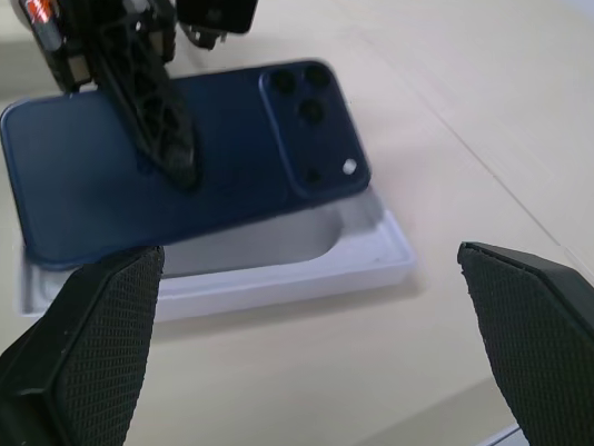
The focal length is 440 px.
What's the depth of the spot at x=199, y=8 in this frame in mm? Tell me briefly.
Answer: About 206 millimetres from the camera.
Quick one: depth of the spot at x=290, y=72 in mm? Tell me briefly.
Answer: Roughly 201 millimetres from the viewpoint.
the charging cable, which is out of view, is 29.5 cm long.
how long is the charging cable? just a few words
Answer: 29.5 cm long
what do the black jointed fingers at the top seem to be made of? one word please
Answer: plastic
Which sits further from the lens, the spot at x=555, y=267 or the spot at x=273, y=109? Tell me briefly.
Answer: Farther: the spot at x=273, y=109
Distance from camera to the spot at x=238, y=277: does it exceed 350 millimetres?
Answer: No.
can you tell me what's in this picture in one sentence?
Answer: a black robotic hand is holding a dark blue phone with a wide camera bump over an open white box on a pale tabletop, with two dark textured gripper fingers at the lower edges.
